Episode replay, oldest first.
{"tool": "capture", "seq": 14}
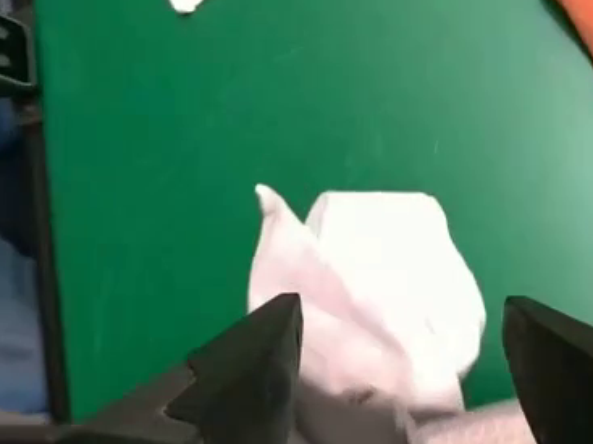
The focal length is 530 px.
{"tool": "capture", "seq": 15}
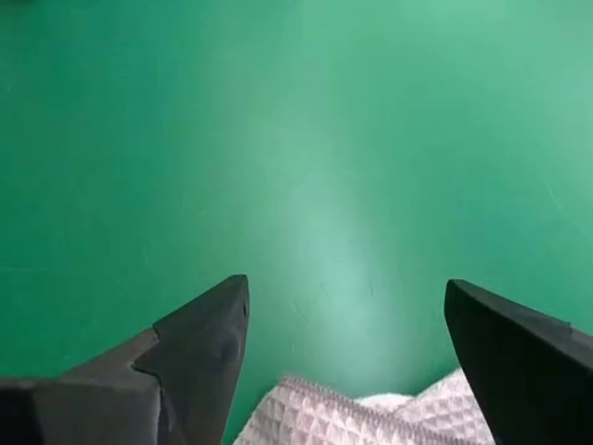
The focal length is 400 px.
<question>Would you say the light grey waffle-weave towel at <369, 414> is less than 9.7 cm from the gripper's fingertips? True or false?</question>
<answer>False</answer>
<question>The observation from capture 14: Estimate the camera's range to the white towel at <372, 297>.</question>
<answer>Close to 24.7 cm.</answer>
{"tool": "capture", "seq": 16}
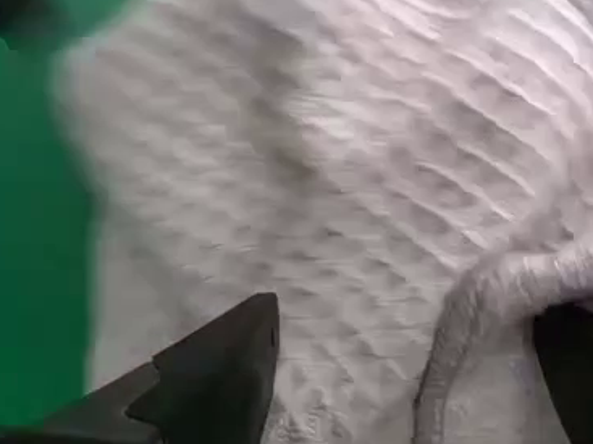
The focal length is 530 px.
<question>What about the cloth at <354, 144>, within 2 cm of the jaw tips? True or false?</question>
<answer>False</answer>
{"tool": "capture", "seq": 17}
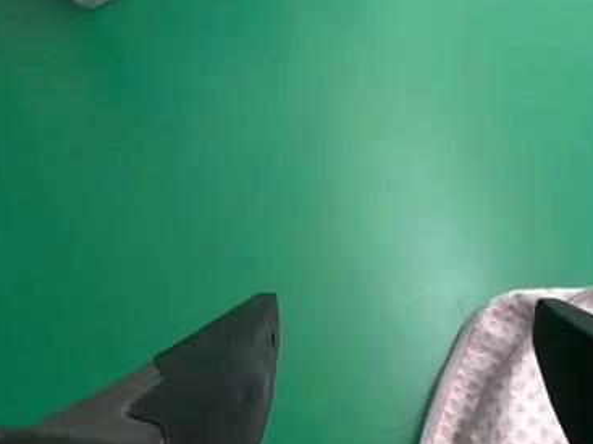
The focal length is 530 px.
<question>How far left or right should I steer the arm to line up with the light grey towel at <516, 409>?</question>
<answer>Just about 6.2 cm right.</answer>
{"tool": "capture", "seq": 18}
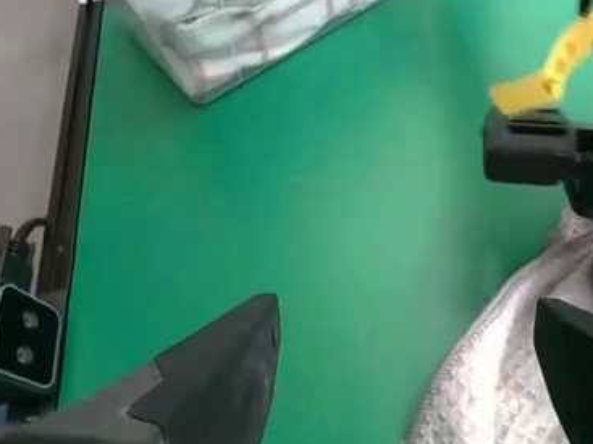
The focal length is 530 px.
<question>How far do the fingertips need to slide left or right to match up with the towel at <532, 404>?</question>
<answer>It comes to 6.9 cm right.</answer>
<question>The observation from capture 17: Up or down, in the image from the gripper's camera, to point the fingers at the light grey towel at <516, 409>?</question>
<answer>Should be down.</answer>
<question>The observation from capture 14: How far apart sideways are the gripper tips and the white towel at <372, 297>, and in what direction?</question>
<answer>Roughly 0.5 cm left.</answer>
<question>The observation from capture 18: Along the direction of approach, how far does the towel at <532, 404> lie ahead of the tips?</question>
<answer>10.2 cm ahead.</answer>
